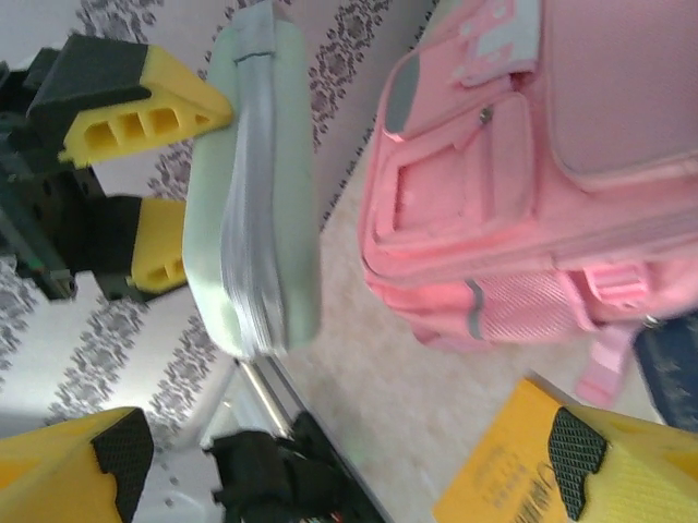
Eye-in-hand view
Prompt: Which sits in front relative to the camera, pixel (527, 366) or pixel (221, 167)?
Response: Pixel (221, 167).

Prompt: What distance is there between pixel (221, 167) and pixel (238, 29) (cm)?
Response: Roughly 8.8 cm.

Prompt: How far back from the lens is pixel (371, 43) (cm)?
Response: Roughly 65.0 cm.

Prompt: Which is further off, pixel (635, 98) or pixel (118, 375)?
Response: Pixel (118, 375).

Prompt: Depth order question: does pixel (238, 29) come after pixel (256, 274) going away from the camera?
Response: Yes.

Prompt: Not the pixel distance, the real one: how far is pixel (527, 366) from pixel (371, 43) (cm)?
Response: Roughly 52.7 cm.

